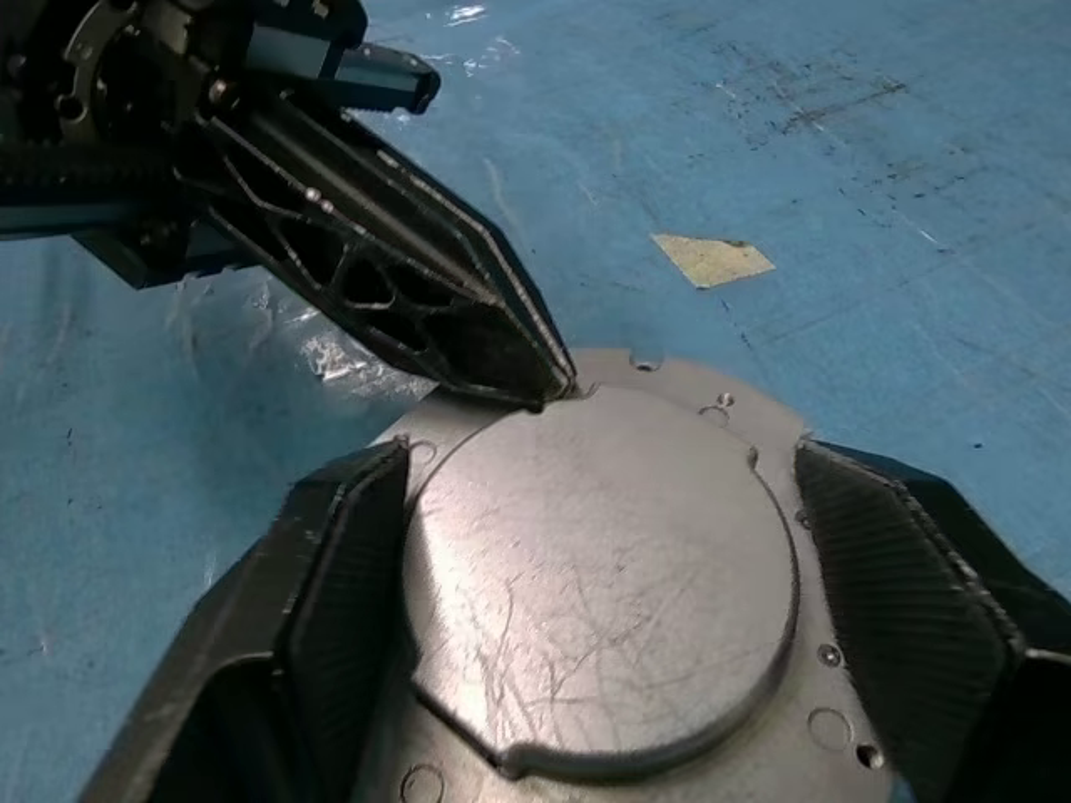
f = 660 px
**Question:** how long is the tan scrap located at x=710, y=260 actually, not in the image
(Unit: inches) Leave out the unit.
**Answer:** 1.1

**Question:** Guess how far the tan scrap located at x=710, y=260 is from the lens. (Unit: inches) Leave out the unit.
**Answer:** 7.5

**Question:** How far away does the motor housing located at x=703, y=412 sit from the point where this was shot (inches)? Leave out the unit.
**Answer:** 4.4

